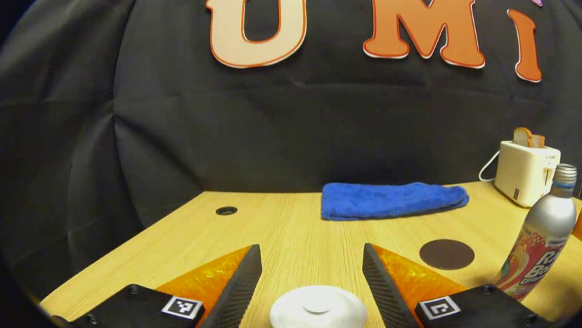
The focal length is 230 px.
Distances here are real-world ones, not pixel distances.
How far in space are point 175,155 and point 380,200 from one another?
0.601 meters

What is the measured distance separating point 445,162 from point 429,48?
0.366m

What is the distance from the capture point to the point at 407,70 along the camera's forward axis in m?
0.467

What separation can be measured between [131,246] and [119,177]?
1.183 feet

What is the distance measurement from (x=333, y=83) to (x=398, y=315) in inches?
21.79

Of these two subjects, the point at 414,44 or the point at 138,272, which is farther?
the point at 414,44

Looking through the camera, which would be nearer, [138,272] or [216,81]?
[138,272]

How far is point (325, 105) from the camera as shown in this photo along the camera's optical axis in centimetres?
55.2

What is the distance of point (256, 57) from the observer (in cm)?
53.3

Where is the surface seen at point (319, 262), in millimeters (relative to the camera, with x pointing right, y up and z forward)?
(43, -182, 333)

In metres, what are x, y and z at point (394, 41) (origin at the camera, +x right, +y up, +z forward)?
(0.256, 0.352, 0.444)

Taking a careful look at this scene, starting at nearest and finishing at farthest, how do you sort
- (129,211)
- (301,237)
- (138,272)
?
(138,272) → (301,237) → (129,211)

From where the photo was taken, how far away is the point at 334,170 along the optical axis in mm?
616

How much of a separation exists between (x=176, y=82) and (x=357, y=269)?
0.673 metres

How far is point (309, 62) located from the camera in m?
0.517

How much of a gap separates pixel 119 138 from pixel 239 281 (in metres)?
0.722

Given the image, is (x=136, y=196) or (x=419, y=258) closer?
(x=419, y=258)

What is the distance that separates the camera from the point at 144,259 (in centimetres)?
30.7

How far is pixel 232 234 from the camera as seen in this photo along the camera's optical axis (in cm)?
44.3

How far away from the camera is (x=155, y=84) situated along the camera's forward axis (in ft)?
1.786

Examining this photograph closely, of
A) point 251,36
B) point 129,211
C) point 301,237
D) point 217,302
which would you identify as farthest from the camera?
point 129,211

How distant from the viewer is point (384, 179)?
1.959 feet

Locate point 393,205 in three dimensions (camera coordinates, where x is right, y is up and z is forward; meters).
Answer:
(0.233, -0.110, 0.472)
